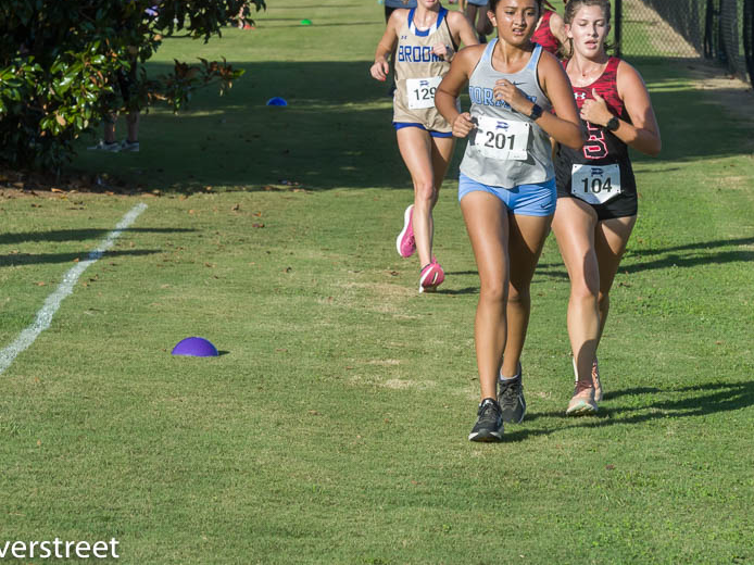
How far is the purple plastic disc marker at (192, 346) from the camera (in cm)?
1555.4
